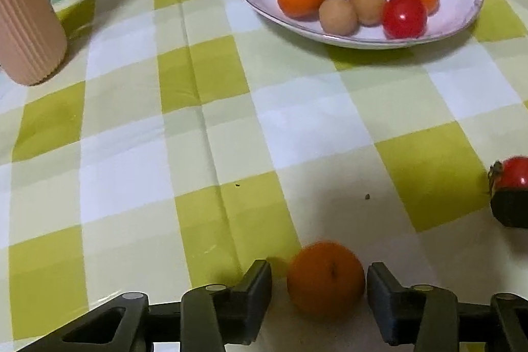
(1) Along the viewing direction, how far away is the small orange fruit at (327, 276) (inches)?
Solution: About 5.8 inches from the camera.
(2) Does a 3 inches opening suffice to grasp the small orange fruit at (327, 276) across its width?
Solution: yes
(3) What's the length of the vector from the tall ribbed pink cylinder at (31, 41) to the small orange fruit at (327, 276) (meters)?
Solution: Straight line: 0.250 meters.
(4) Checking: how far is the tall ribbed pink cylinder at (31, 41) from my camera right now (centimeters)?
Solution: Roughly 19.7 centimeters.
